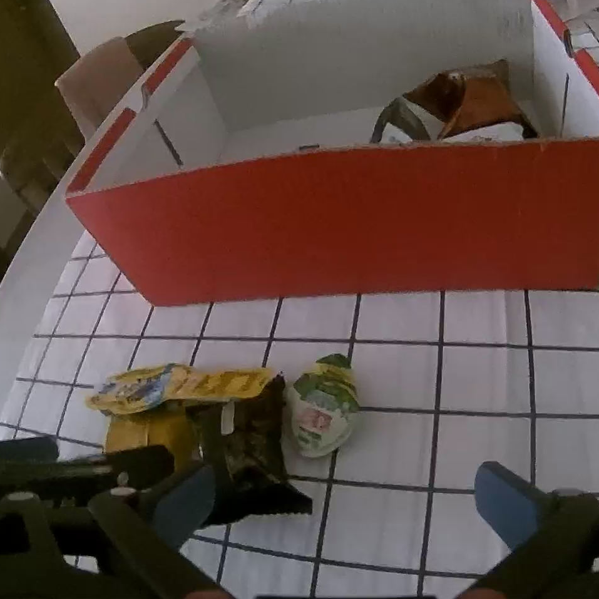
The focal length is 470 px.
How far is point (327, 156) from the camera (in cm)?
16.9
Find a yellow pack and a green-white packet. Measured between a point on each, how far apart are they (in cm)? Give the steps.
Yellow pack: pixel (169, 387), depth ~ 23.7 cm
Green-white packet: pixel (325, 415), depth ~ 21.8 cm
Gap across the image ~ 8.6 cm
Depth gap = 23.7 - 21.8 = 1.9 cm
Straight-line distance = sqrt(gap across the image**2 + depth gap**2) = sqrt(8.6**2 + 1.9**2) = 8.8 cm
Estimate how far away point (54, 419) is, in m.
0.269
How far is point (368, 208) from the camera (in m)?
0.196
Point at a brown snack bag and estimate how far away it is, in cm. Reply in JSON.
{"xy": [462, 96], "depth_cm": 26.2}
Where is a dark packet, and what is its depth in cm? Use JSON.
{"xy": [246, 445], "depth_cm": 20.5}
